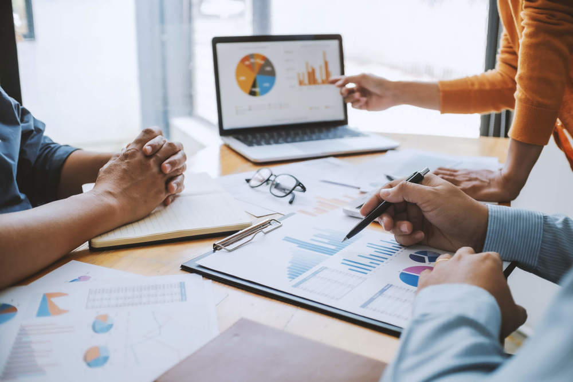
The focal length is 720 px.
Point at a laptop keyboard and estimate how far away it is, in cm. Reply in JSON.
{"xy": [297, 135], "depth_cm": 127.0}
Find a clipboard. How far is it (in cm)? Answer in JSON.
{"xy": [279, 294], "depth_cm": 70.8}
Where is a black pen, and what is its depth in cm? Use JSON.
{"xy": [383, 206], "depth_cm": 82.1}
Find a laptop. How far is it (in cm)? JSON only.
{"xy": [285, 98], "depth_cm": 129.0}
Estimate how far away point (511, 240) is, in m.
0.801
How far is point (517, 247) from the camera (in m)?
0.799
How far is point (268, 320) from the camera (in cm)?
67.9
